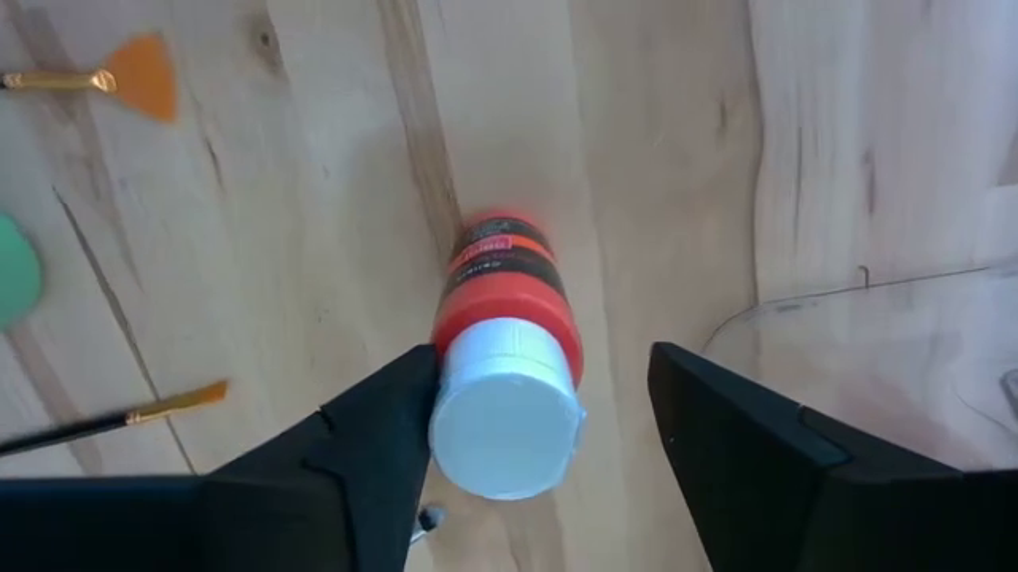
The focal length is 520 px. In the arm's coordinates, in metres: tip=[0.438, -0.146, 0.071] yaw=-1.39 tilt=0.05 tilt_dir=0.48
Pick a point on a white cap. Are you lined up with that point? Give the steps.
White cap: at (506, 420)
Going straight down, the gripper lands at: (556, 368)
Gap right in the picture ~ -0.010 m
Gap up in the picture ~ 0.003 m
Picture right, in the arm's axes = (cos(yaw), sin(yaw)) = (cos(-1.39), sin(-1.39)) = (0.180, -0.984)
Picture up, in the arm's axes = (-sin(yaw), cos(yaw)) = (0.984, 0.180)
Move = gap right * picture right + gap up * picture up = -0.010 * (0.180, -0.984) + 0.003 * (0.984, 0.180) = (0.001, 0.010) m
Goal = tip + move = (0.438, -0.146) + (0.001, 0.010) = (0.439, -0.136) m
Distance to move = sqrt(0.001**2 + 0.010**2) = 0.010 m
Lined up (within 0.02 m)? 0.010 < 0.02, so yes
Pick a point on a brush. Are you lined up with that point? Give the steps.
Brush: at (132, 78)
Going straight down, the gripper lands at: (556, 368)
Gap right in the picture ~ -0.128 m
Gap up in the picture ~ 0.062 m
Picture right, in the arm's axes = (cos(yaw), sin(yaw)) = (cos(-1.39), sin(-1.39)) = (0.180, -0.984)
Picture up, in the arm's axes = (-sin(yaw), cos(yaw)) = (0.984, 0.180)
Move = gap right * picture right + gap up * picture up = -0.128 * (0.180, -0.984) + 0.062 * (0.984, 0.180) = (0.038, 0.137) m
Goal = tip + move = (0.438, -0.146) + (0.038, 0.137) = (0.476, -0.009) m
Distance to move = sqrt(0.038**2 + 0.137**2) = 0.142 m
Lined up (within 0.02 m)? 0.142 >= 0.02, so no
